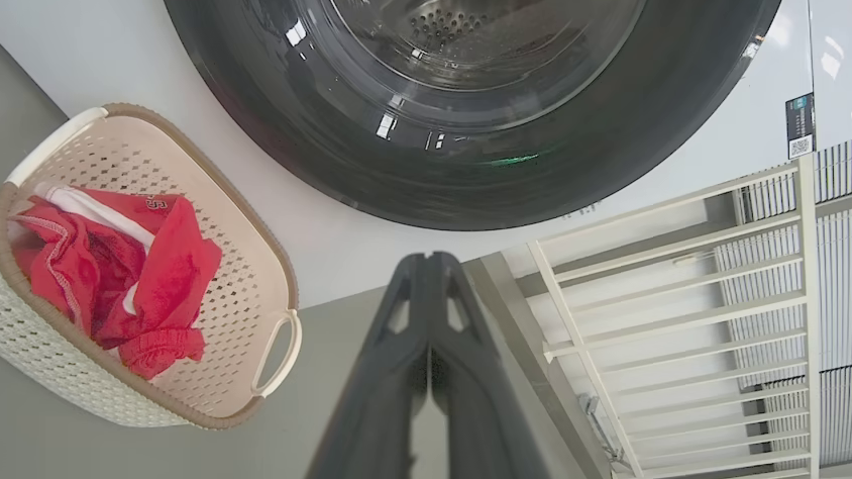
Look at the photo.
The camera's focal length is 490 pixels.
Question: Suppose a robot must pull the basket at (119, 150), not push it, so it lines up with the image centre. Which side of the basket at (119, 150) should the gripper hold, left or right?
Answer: right

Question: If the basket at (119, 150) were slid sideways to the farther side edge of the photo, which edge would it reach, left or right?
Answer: right

